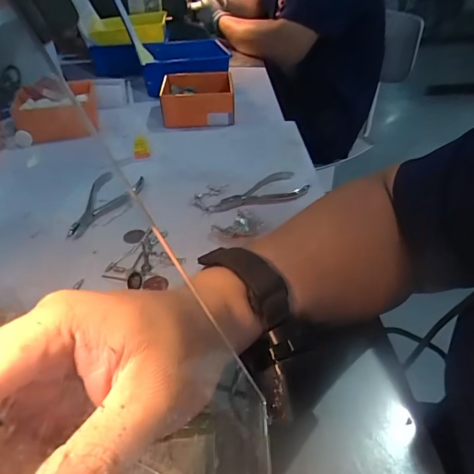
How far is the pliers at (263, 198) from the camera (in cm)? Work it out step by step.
Opposite edges: (203, 209), (309, 188)
Actual size across the line of sight ≈ 12.9 cm
Size in pixels = √((309 − 203)² + (209 − 188)²) = 108 px
Focal length ≈ 400 px
Depth = focal length × actual size ÷ size in pixels = 400 × 12.9 ÷ 108 = 47.8 cm
